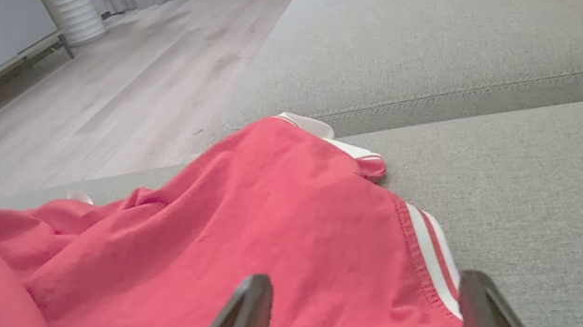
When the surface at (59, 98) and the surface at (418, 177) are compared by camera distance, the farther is the surface at (59, 98).
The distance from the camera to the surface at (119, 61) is 2.7 m.
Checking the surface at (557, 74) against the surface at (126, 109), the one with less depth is the surface at (557, 74).
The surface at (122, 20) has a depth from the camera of 3.7 m.
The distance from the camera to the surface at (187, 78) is 2.1 m.
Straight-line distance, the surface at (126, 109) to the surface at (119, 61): 0.8 m.
